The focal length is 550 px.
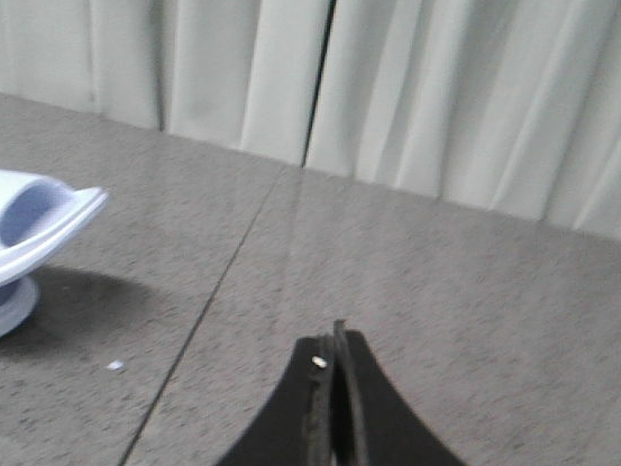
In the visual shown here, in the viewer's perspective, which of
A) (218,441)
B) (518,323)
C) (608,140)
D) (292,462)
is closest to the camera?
(292,462)

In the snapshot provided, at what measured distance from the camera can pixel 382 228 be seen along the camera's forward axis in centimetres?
63.0

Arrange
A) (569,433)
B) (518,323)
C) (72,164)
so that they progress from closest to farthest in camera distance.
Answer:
(569,433)
(518,323)
(72,164)

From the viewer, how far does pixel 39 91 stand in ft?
2.489

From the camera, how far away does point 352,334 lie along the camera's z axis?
115 millimetres

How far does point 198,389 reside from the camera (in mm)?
367

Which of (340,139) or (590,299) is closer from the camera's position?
(590,299)

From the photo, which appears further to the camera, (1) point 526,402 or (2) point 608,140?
(2) point 608,140

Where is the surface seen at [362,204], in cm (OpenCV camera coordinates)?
(6.3, -3.4, 67.6)

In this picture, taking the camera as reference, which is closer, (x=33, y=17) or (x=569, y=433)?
(x=569, y=433)

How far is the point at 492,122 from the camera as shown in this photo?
70.5cm

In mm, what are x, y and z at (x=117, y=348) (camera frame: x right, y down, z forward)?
(-133, 80, 387)

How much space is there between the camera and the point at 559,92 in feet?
2.156

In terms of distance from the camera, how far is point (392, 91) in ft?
2.264

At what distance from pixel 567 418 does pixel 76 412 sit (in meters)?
0.338

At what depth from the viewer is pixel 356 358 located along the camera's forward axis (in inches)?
3.91

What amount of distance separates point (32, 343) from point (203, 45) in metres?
0.448

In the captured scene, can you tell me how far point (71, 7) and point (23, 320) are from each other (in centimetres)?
47.1

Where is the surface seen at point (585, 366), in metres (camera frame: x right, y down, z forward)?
(0.233, 0.113, 0.470)

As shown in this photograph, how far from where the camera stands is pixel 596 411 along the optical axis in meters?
0.422

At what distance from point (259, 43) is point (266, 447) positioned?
0.671m

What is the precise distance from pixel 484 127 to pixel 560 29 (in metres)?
0.140

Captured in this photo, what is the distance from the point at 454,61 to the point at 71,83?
19.59 inches
